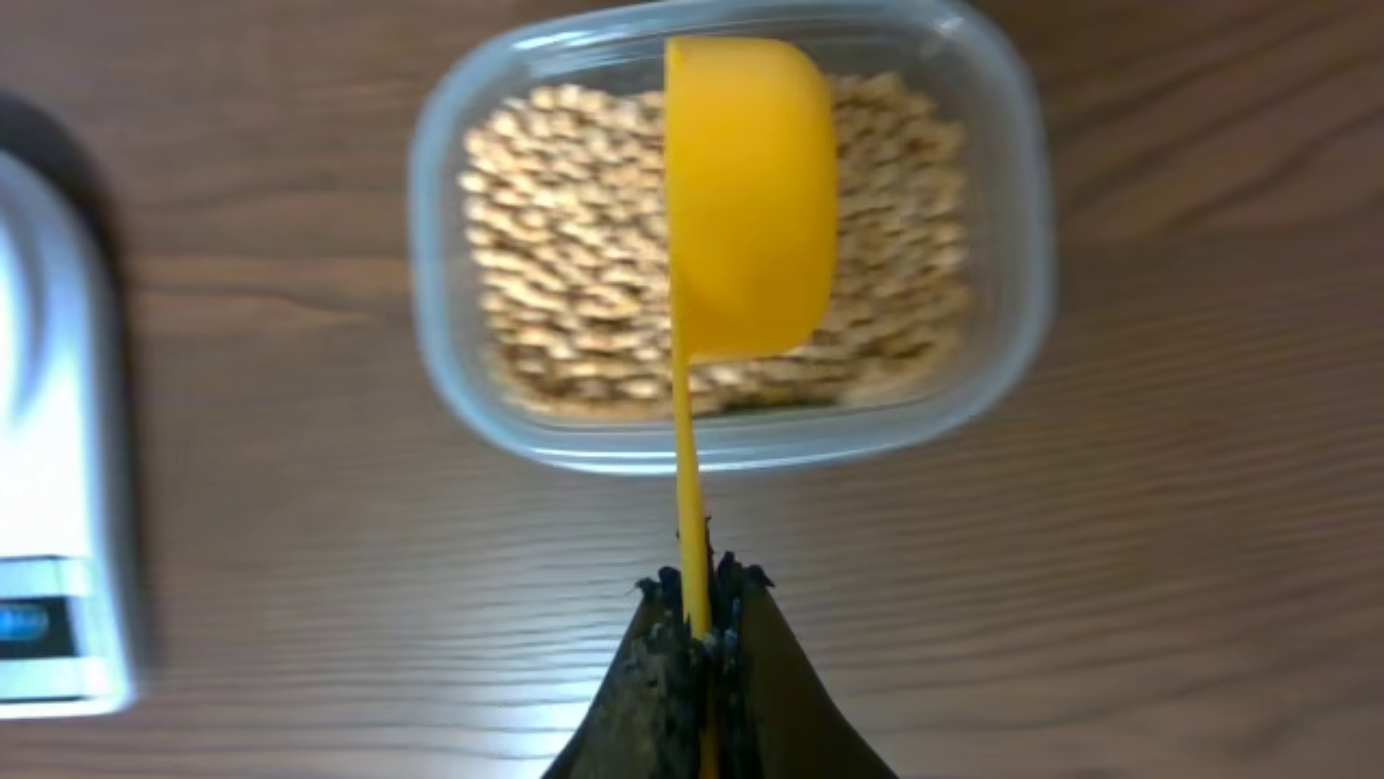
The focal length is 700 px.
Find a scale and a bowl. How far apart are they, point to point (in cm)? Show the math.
Scale: pixel (65, 457), depth: about 24.7 cm
Bowl: pixel (924, 40), depth: about 17.8 cm
Gap across the image: about 30.4 cm
Depth gap = 24.7 - 17.8 = 6.9 cm
Straight-line distance = sqrt(gap across the image^2 + depth gap^2) = sqrt(30.4^2 + 6.9^2) = 31.2 cm
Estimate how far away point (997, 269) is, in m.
0.181
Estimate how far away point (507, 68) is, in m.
0.184
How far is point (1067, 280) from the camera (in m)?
0.244
